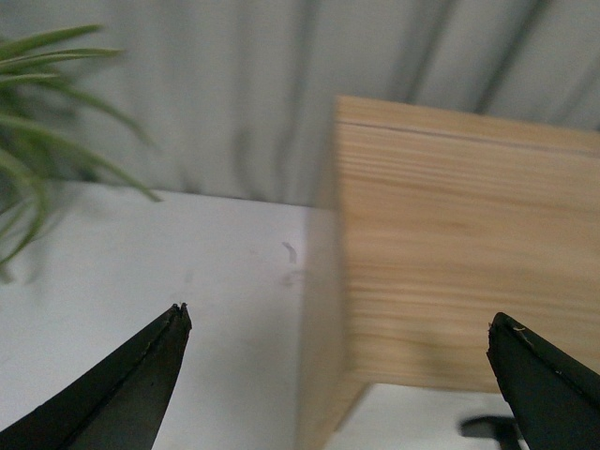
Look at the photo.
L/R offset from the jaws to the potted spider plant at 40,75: Left: 27 cm
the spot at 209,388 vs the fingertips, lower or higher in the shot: Lower
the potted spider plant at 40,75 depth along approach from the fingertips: 32 cm
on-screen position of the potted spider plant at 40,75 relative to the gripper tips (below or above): Above
